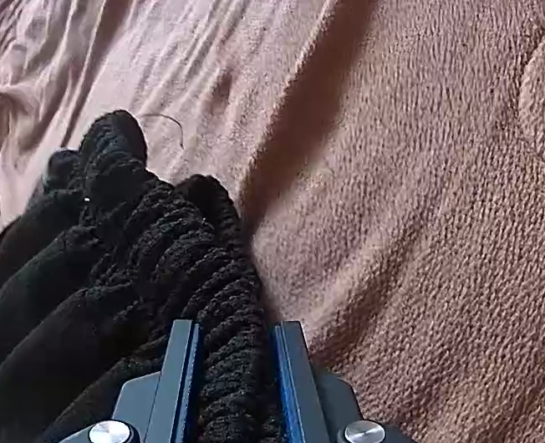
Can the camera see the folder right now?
no
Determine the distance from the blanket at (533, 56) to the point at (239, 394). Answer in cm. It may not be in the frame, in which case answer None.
Just about 10.1 centimeters.
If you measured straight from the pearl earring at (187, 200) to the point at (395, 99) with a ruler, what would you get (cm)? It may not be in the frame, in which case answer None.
None
